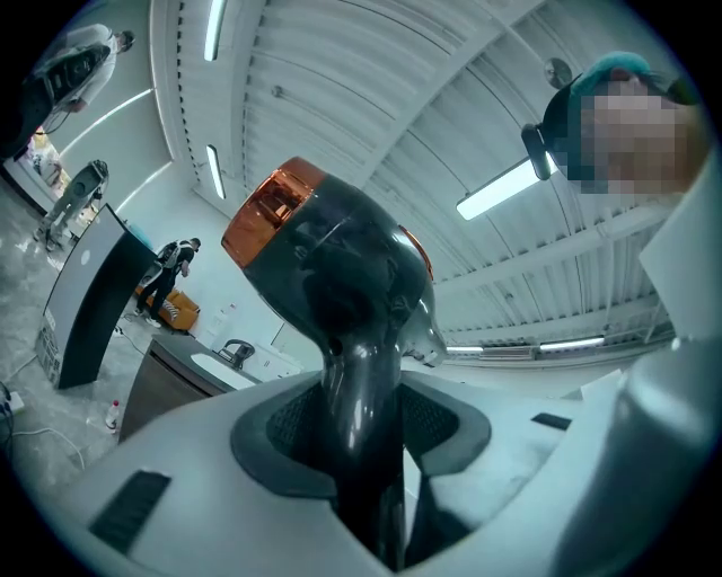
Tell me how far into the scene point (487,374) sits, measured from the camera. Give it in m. 3.583 m.
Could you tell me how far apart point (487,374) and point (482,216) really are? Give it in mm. 4242 mm.
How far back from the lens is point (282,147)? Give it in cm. 169.1 cm.
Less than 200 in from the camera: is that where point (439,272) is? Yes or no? Yes.
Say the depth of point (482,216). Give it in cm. 148.0 cm.
